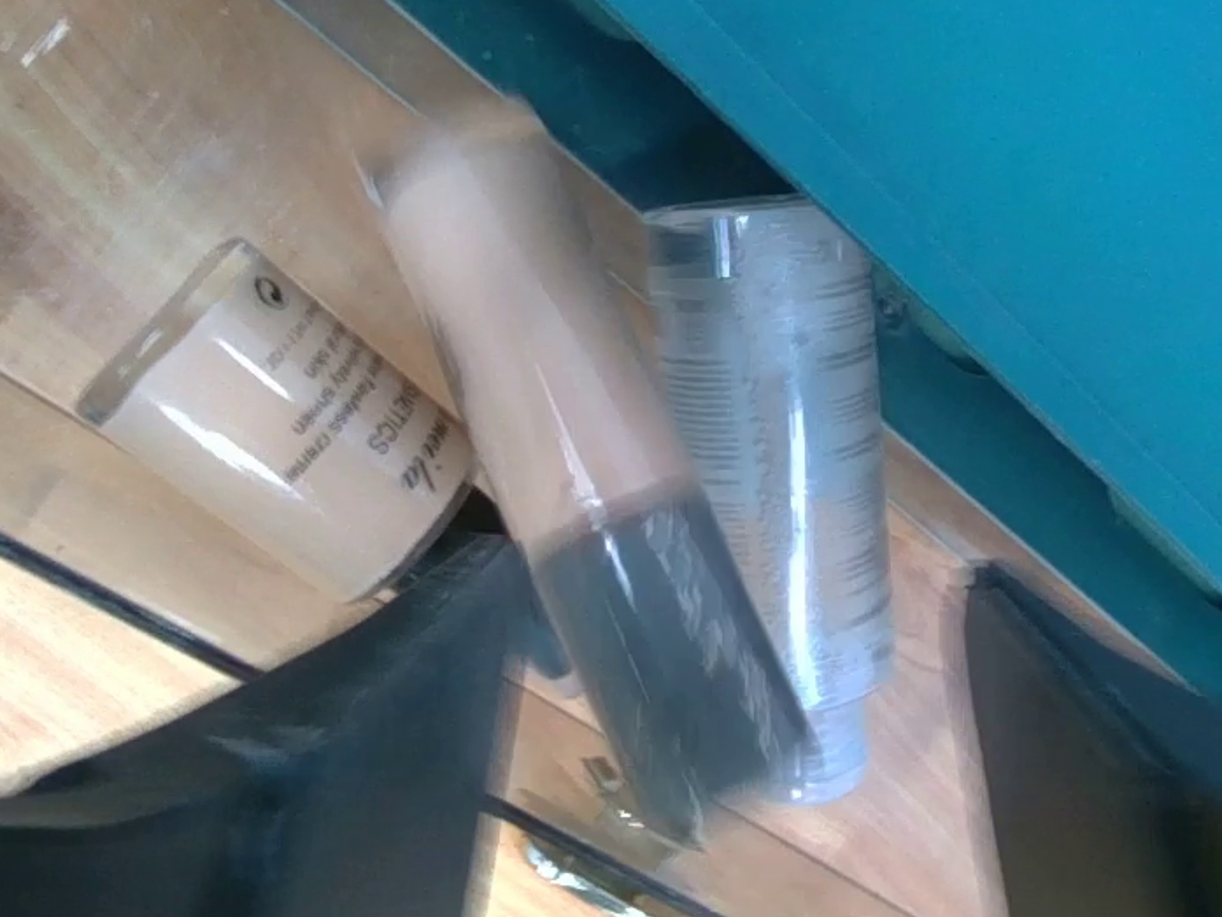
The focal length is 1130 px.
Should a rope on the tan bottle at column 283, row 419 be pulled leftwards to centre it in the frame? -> No.
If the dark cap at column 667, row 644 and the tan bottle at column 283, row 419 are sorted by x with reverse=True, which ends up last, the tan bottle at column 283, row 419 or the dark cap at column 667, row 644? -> The tan bottle.
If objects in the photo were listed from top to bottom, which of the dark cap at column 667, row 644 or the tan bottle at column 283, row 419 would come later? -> The dark cap.
